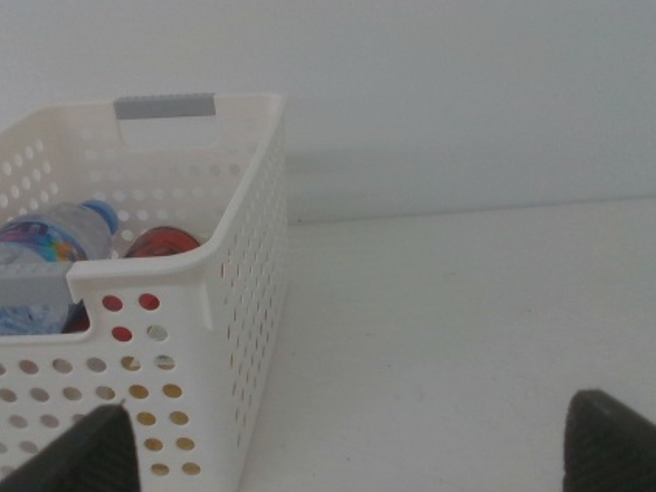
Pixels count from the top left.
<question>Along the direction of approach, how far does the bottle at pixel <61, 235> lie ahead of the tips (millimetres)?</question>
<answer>276</answer>
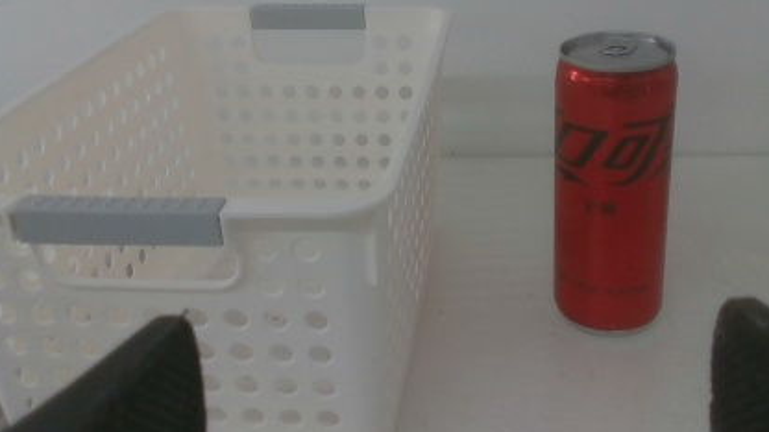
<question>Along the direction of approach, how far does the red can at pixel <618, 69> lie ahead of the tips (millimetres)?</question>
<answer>246</answer>
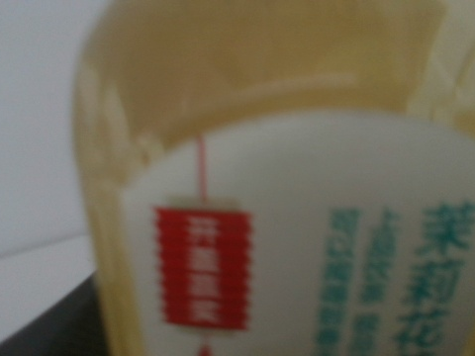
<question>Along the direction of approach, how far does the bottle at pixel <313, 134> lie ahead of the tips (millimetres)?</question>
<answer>144</answer>
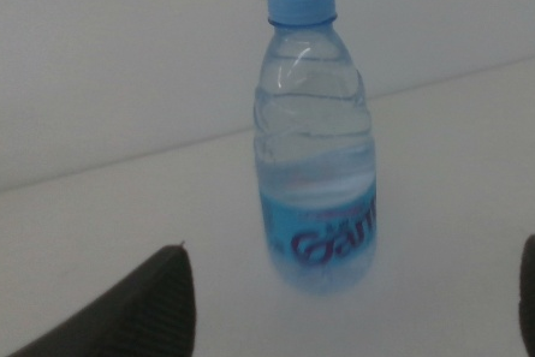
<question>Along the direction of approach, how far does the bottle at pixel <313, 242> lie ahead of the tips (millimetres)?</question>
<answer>158</answer>
